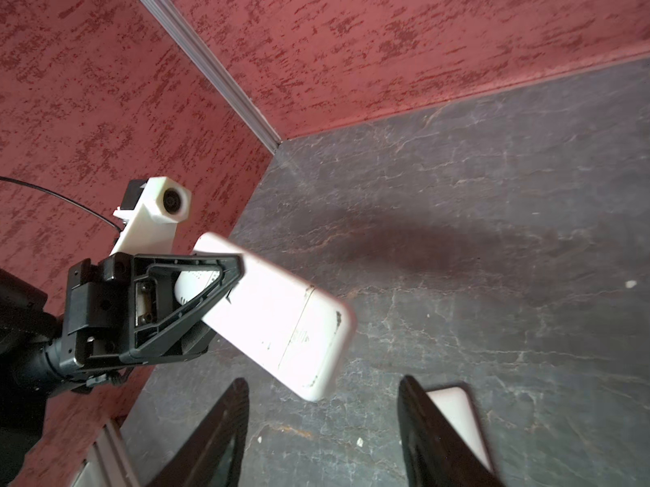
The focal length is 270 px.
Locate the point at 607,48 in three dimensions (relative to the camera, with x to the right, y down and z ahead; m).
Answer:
(0.370, -0.240, 0.361)

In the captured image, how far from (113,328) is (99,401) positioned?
560mm

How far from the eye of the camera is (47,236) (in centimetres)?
47.0

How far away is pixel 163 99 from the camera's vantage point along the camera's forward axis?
593 millimetres

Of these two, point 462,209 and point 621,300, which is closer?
point 621,300

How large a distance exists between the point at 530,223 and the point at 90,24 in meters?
0.78

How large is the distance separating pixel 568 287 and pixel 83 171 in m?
0.74

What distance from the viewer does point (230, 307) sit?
0.593 ft

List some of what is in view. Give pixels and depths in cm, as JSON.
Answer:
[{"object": "white rectangular plastic remote control", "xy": [271, 315], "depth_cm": 16.9}]

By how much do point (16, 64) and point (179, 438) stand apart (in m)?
0.62

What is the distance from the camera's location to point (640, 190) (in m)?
0.27

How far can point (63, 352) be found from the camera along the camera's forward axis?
0.517 ft

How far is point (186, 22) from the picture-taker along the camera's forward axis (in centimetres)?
58.4

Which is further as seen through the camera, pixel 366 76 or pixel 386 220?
pixel 366 76

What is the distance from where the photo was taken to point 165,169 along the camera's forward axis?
60.6 centimetres

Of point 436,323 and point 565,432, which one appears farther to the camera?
point 436,323

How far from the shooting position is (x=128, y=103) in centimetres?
54.5

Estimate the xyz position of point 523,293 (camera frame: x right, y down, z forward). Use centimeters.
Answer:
(20.1, 4.7, 28.4)
